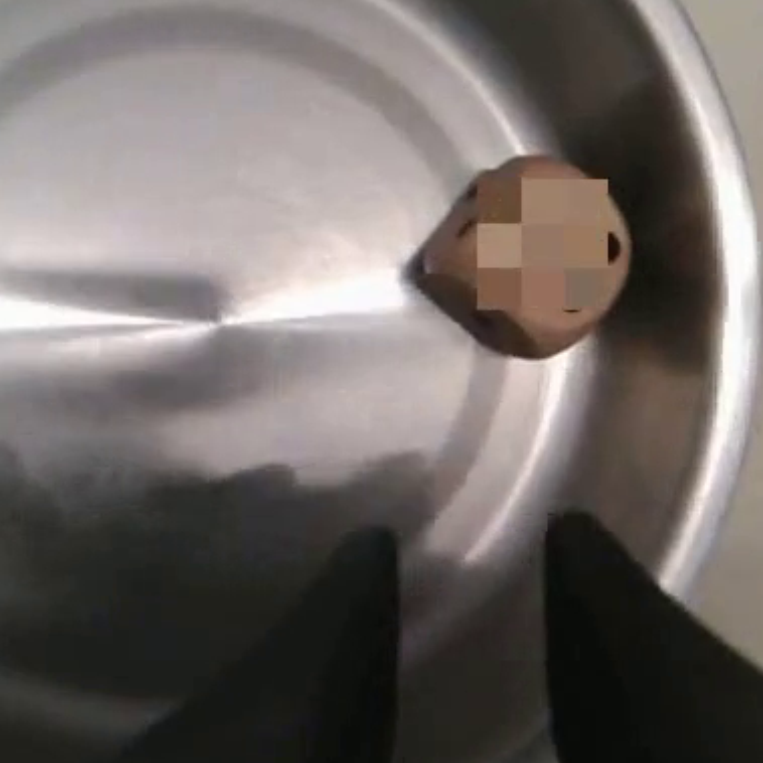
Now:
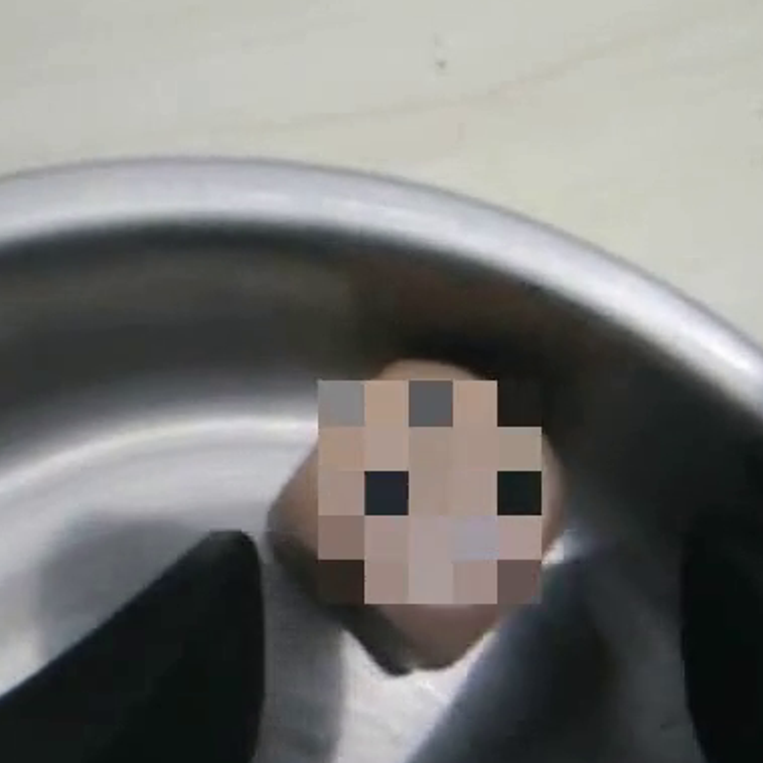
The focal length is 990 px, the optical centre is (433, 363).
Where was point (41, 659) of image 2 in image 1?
[138, 67]
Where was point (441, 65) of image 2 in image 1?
out of view
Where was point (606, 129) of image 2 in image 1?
out of view
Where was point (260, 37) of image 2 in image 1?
out of view
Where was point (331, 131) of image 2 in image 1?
out of view
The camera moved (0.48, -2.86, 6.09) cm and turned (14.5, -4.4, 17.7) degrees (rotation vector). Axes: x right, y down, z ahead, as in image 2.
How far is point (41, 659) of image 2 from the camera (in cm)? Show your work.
Match in image 1: (138, 67)
Lens distortion: small
Corrected for the turn = (138, 67) rotated by (-14.5, 4.4, -17.7) degrees = (192, 411)
Disparity in y = 411 − 659 = -248 px
Pixels from centre = 411 − 363 = 48 px
Depth = (focal length × move down − pixels from centre × move ahead) / disparity = (990 × (-2.86) − 48 × 6.09) / (-248) = (-2831.4 − 292.32) / (-248) = -3123.72 / (-248) = 12.6 cm
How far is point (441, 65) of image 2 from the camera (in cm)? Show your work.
Match in image 1: out of view, so can't triangulate
Estimated depth ≈ 16.9 cm
